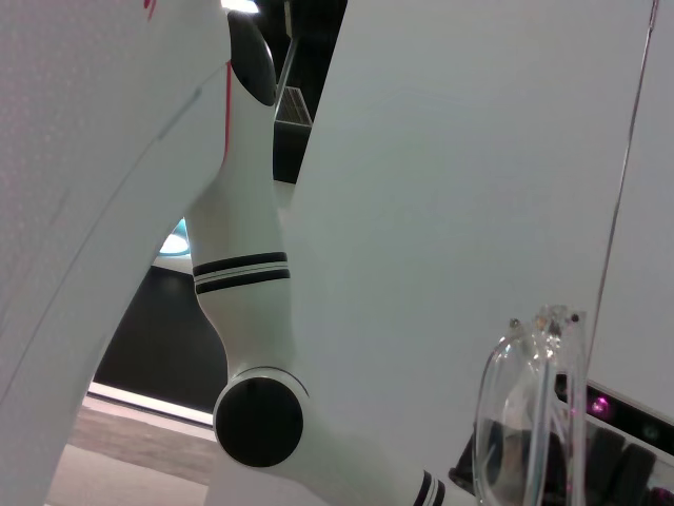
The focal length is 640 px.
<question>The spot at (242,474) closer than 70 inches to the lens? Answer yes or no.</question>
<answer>yes</answer>
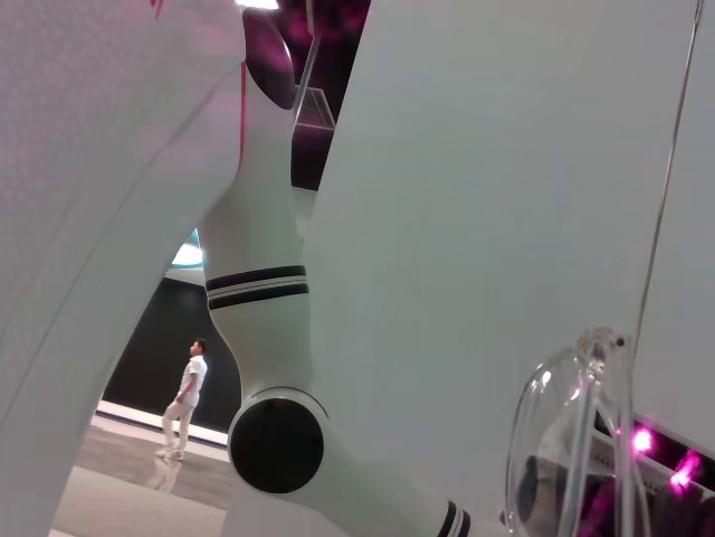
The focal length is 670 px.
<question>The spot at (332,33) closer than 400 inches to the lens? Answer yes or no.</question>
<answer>yes</answer>
